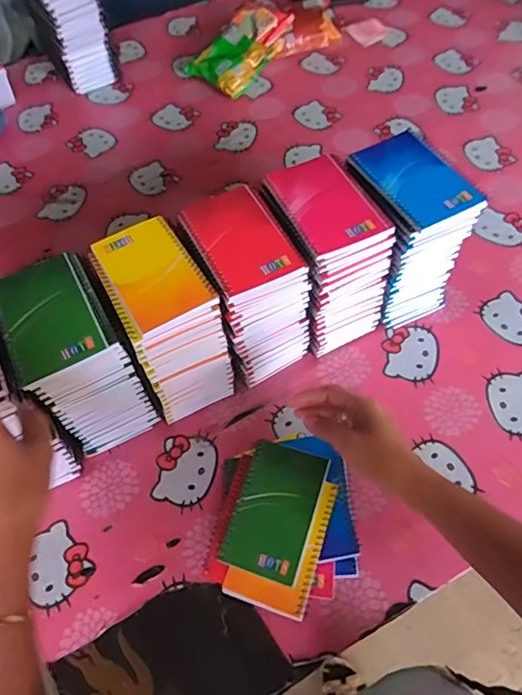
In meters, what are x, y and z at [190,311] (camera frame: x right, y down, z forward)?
(-0.067, -0.034, 0.480)

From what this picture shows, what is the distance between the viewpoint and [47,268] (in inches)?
19.74

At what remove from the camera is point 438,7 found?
1099 mm

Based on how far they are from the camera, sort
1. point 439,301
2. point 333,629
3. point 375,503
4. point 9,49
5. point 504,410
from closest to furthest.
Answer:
point 333,629
point 375,503
point 504,410
point 439,301
point 9,49

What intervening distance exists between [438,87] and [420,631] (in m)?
1.254

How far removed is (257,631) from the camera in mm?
502

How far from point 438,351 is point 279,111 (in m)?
0.564

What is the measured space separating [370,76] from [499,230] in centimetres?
45.3

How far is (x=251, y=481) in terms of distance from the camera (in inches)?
21.02

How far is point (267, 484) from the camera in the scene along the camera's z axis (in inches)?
20.95

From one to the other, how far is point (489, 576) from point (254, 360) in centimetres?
32.6

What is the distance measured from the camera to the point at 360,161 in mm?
546

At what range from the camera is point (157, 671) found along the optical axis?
48.8cm

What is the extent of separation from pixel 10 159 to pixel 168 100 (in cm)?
31.6

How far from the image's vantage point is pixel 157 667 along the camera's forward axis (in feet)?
1.605

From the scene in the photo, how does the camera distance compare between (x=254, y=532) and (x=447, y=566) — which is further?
(x=254, y=532)

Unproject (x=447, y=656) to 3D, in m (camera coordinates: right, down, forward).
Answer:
(0.461, 0.765, 1.251)

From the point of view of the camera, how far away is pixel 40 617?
51.6 cm

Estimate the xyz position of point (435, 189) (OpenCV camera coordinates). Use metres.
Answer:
(0.181, -0.163, 0.523)

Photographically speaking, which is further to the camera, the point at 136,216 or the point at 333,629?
the point at 136,216

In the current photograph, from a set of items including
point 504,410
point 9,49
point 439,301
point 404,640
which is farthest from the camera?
point 9,49

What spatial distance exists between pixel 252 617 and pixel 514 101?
0.950 metres

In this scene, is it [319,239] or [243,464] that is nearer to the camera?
[319,239]
